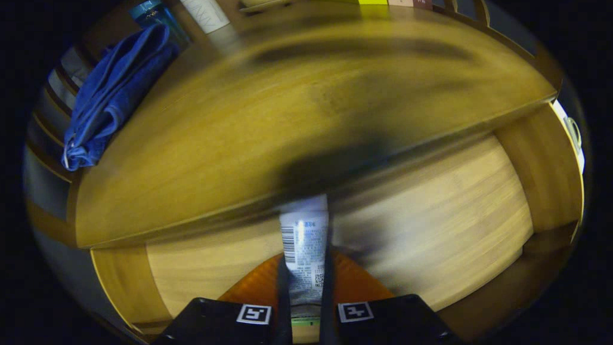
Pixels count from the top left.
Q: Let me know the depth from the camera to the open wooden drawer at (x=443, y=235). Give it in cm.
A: approximately 12.7 cm
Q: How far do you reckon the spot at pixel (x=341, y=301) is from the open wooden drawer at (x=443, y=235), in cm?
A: approximately 11.2 cm
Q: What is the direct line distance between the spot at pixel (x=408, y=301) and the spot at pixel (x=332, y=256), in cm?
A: approximately 7.0 cm
